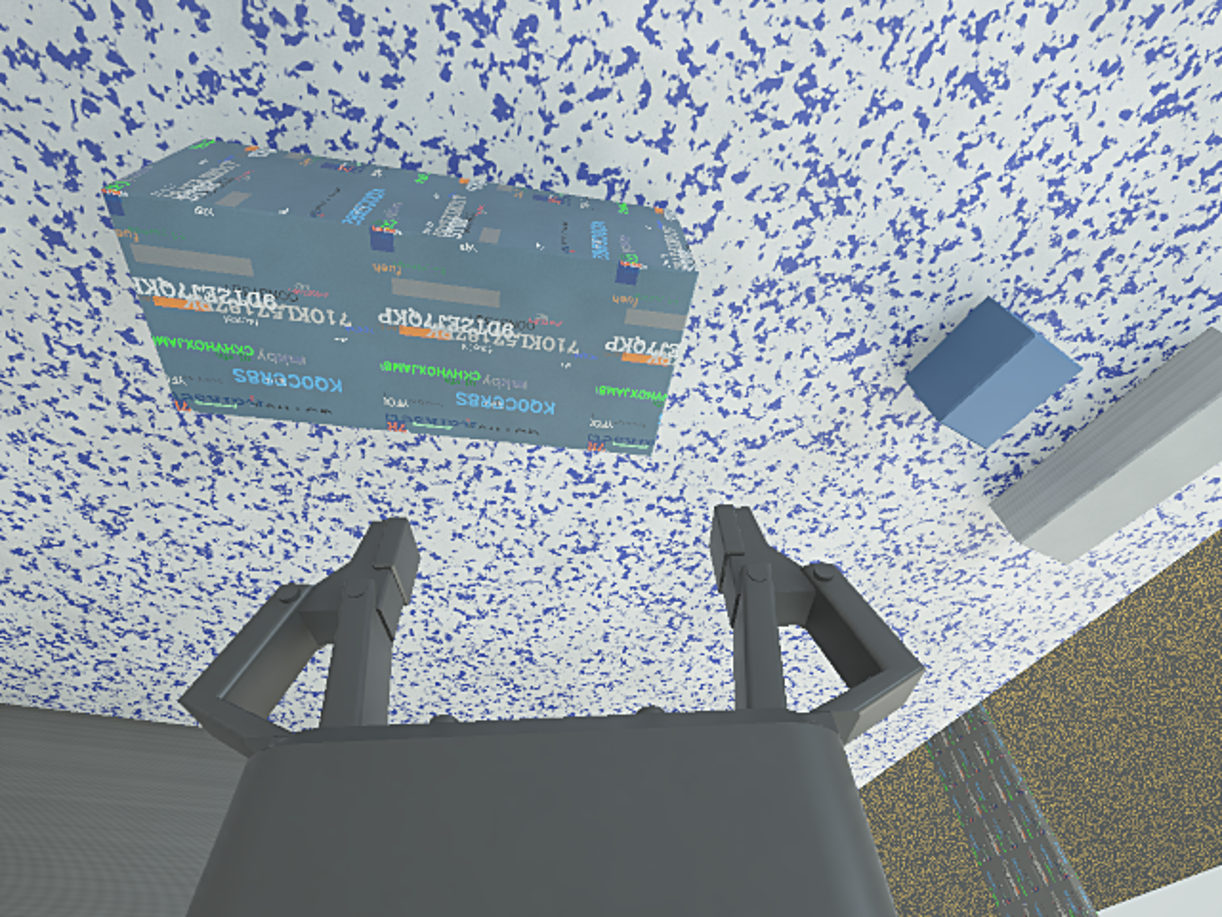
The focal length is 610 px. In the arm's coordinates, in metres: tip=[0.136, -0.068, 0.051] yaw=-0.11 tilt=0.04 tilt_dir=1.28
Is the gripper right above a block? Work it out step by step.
Block: pixel (990, 373)
Spot straight below the gripper: (567, 367)
Error right in the picture: about 0.184 m
Error up in the picture: about -0.028 m
Picture right, in the arm's axes = (cos(yaw), sin(yaw)) = (cos(-0.11), sin(-0.11)) = (0.994, -0.110)
Picture up, in the arm's axes = (-sin(yaw), cos(yaw)) = (0.110, 0.994)
Move = error right * picture right + error up * picture up = 0.184 * (0.994, -0.110) + (-0.028) * (0.110, 0.994) = (0.180, -0.048) m
Goal = tip + move = (0.136, -0.068) + (0.180, -0.048) = (0.316, -0.116) m
Length of the move = sqrt(0.180^2 + (-0.048)^2) = 0.186 m
Lined up (within 0.02 m)? 0.186 >= 0.02, so no
